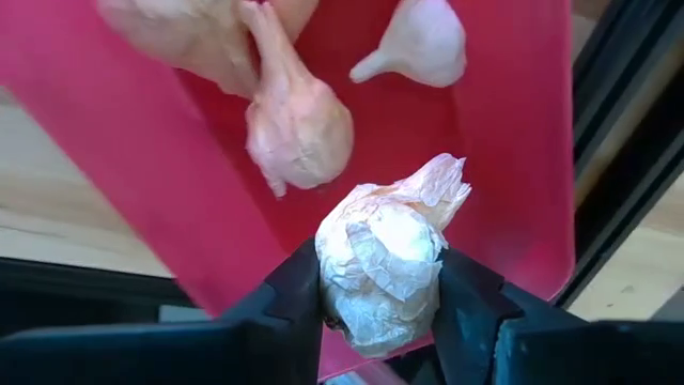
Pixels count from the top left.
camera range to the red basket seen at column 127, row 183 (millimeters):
96
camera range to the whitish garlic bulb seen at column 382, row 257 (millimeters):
88
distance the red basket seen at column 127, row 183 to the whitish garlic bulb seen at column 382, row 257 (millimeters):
73
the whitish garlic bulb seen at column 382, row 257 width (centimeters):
3.4
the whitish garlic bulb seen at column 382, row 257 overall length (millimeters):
52
